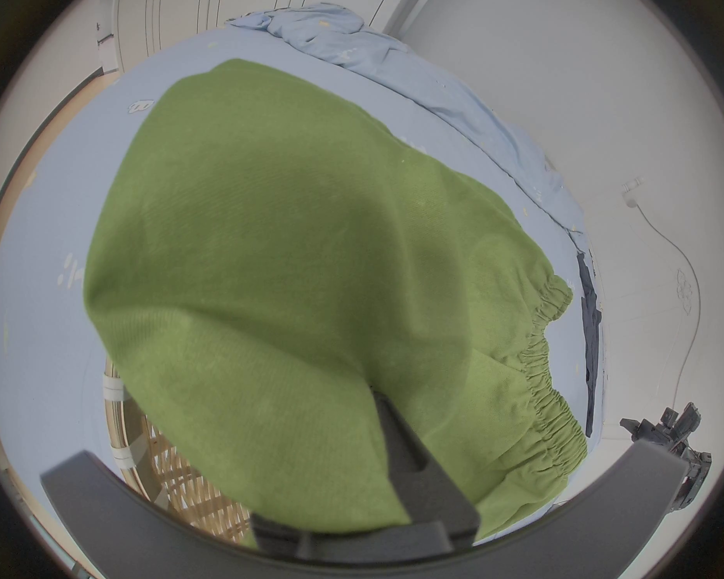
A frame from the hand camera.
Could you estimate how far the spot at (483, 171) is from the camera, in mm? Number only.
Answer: 341
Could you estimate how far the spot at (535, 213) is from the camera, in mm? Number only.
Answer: 426
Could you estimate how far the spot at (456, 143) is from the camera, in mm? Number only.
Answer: 329
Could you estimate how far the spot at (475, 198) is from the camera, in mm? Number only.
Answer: 114
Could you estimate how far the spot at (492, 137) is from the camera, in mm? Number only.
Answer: 383
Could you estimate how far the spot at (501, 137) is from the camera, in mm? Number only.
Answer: 389
